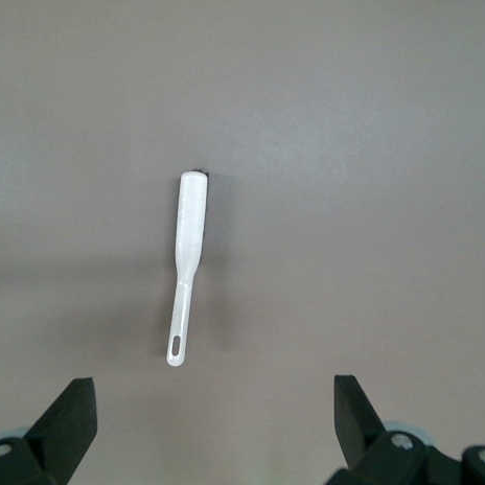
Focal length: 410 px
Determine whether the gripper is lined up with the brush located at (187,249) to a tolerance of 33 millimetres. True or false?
false

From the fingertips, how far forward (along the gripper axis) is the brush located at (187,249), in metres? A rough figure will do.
Projected onto the approach axis, the distance from the fingertips to the brush located at (187,249) comes to 0.43 metres.

